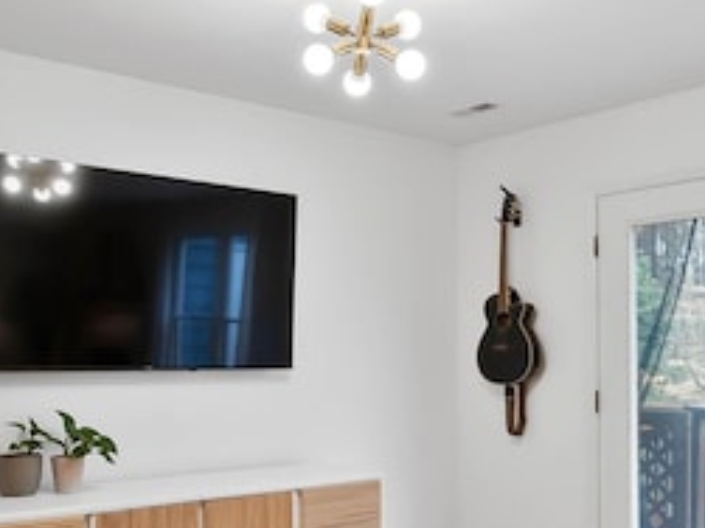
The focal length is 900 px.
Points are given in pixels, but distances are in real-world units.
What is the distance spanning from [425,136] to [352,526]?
7.44ft

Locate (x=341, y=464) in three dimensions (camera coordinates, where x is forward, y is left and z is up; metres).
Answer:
(4.49, 0.05, -1.03)

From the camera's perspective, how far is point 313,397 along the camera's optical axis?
4.56 meters

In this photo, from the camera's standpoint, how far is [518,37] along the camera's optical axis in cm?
353

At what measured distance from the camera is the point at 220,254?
4.18m

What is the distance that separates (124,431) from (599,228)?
2492 millimetres

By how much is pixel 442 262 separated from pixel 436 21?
6.64ft

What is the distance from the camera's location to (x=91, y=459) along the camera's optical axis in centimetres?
379

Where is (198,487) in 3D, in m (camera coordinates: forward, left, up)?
(3.62, 0.63, -0.92)

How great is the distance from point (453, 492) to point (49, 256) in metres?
2.69

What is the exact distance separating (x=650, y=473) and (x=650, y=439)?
0.16 m

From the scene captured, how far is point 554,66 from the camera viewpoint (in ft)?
12.7

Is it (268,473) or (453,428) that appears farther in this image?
(453,428)

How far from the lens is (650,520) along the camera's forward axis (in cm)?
416

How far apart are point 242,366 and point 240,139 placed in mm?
1093

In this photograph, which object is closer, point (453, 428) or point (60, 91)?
point (60, 91)

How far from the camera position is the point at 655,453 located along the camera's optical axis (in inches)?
165

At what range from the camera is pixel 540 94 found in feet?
14.0

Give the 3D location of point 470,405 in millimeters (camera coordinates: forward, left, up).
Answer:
(5122, -688, -830)

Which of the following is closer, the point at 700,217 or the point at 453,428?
the point at 700,217

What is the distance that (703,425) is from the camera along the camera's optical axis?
401 cm
